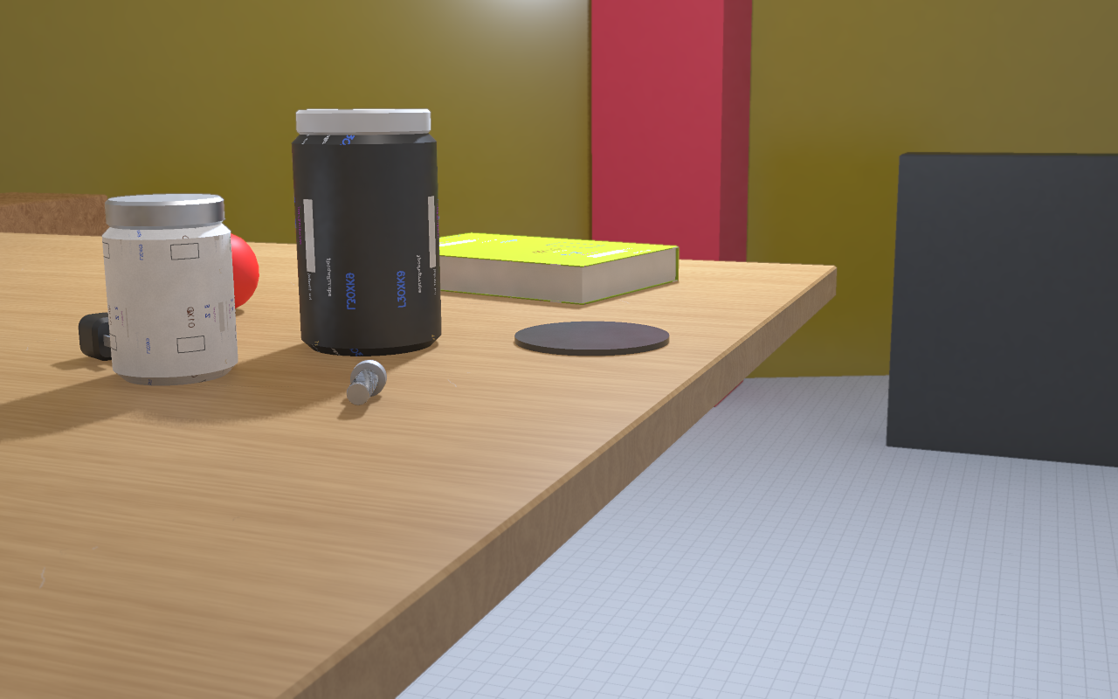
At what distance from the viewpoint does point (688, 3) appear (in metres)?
3.195

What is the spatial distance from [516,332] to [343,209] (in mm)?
146

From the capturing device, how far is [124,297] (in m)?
0.667

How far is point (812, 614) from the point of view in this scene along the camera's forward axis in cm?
200.2

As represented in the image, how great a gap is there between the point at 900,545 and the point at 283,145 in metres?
2.099

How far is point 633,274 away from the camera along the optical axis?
3.298 ft

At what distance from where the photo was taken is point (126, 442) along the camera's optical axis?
56.4 cm

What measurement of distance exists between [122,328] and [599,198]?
2.764m

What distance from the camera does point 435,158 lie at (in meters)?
0.764

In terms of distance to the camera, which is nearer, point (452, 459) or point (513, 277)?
point (452, 459)

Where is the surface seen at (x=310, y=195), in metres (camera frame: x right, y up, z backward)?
(-0.150, 0.093, -0.739)

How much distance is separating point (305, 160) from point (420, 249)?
0.087 metres

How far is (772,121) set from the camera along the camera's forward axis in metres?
3.581

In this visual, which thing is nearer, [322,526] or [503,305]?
[322,526]

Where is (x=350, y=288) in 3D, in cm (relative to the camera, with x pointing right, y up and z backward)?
(-12.6, 3.7, -74.0)

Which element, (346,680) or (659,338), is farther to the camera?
(659,338)

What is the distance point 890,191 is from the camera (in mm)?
3642
